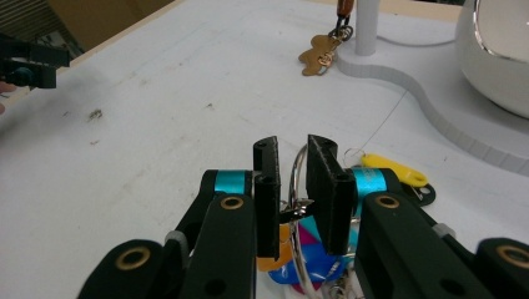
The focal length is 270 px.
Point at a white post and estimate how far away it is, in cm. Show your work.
Location: (368, 21)
Opposite edges: (355, 27), (375, 28)
Size in the image = √((375 − 355)² + (28 − 27)²) = 20 px
True size ≈ 1.9 cm
Depth = focal length × true size / size in the image = 270 × 1.9 / 20 = 25.6 cm
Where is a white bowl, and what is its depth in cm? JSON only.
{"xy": [493, 23], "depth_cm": 19.2}
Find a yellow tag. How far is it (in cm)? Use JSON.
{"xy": [412, 177], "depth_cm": 18.8}
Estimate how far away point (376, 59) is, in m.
0.271
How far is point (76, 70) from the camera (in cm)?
43.7
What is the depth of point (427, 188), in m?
0.186
